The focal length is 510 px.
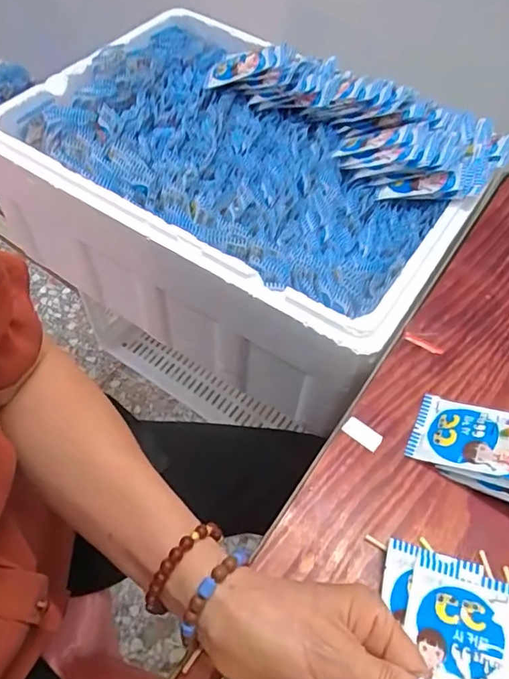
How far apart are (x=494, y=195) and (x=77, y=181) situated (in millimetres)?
496

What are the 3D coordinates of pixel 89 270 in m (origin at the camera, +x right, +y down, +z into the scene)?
(-0.229, -0.096, 0.706)

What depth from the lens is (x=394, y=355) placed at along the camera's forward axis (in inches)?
19.07

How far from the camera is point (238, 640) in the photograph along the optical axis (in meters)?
0.258

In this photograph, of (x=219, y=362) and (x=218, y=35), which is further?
(x=218, y=35)

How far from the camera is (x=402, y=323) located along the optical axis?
0.500 meters

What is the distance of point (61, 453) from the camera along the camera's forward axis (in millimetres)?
322

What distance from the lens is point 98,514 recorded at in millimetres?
311

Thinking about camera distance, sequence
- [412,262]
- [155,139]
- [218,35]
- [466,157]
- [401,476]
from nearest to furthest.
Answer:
1. [401,476]
2. [412,262]
3. [466,157]
4. [155,139]
5. [218,35]

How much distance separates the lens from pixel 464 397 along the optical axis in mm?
466

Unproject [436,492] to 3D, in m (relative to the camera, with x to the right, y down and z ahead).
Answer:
(0.146, 0.123, 0.409)

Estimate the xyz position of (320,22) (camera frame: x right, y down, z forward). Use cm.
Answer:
(8.2, -39.5, 63.7)

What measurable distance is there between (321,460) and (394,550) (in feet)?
0.291

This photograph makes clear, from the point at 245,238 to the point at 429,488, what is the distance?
324 millimetres

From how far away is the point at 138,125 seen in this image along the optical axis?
707 millimetres

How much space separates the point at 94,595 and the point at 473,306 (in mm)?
493

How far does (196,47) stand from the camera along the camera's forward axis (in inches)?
31.87

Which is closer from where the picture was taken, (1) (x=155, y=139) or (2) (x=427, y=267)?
(2) (x=427, y=267)

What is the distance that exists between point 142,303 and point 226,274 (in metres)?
0.192

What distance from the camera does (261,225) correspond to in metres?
0.612

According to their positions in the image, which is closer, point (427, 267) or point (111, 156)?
point (427, 267)

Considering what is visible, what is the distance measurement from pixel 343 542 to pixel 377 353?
0.593 feet

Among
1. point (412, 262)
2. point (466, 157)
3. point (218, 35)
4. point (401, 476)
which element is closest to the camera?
point (401, 476)
